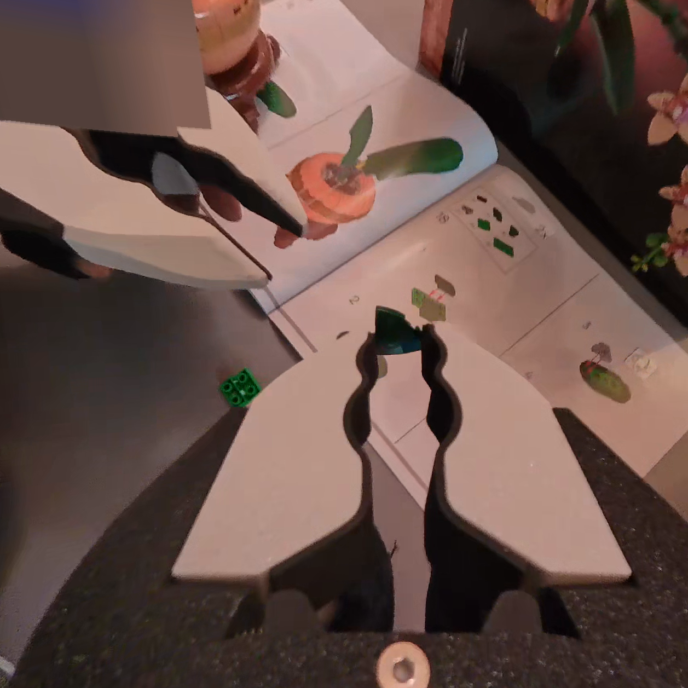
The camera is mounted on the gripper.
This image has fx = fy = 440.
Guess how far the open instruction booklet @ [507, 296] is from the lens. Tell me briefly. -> The open instruction booklet @ [507, 296] lies at roughly 24.6 cm from the camera.
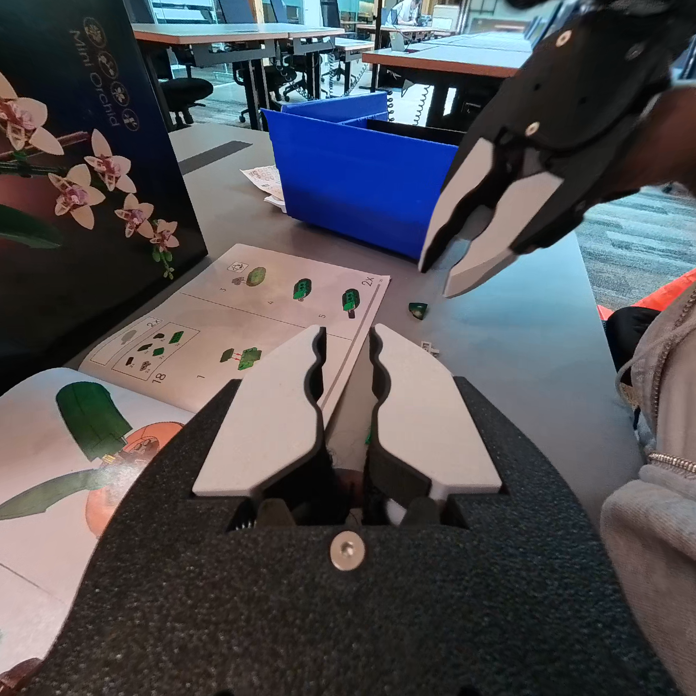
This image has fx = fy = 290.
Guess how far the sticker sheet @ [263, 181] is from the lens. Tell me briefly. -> The sticker sheet @ [263, 181] lies at roughly 43.3 cm from the camera.
